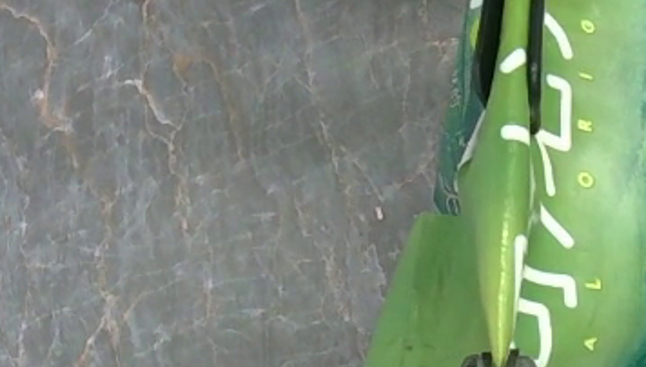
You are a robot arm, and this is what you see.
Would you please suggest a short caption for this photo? Green items on a grey surface
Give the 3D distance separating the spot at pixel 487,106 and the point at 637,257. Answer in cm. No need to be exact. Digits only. 5
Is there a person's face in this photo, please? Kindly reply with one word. No
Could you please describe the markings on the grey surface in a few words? Thin white and brownish veins
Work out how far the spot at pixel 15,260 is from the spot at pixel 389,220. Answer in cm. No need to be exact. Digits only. 22
